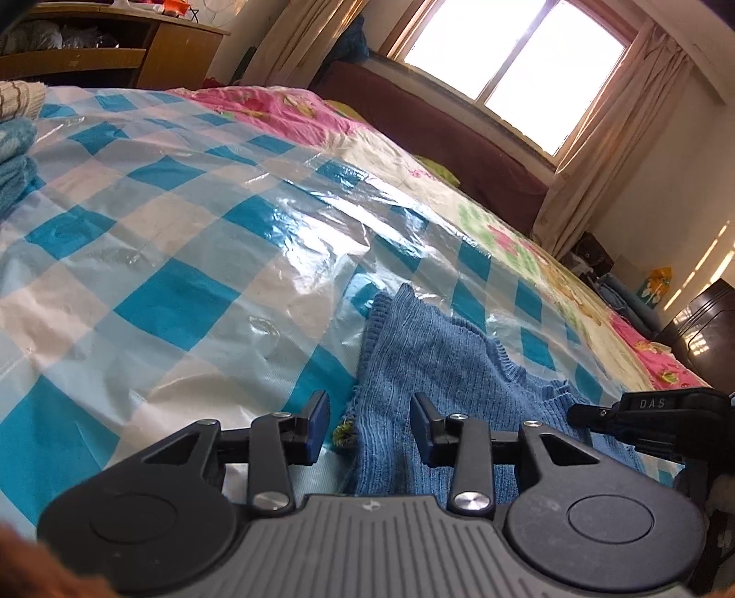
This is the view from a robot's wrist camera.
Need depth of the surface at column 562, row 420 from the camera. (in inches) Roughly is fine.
10
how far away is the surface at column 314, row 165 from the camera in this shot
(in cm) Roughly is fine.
43
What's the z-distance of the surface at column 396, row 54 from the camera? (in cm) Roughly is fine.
182
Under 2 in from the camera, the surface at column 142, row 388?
No.
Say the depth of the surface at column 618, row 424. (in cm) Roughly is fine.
19
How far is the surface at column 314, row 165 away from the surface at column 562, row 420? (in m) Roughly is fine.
0.42
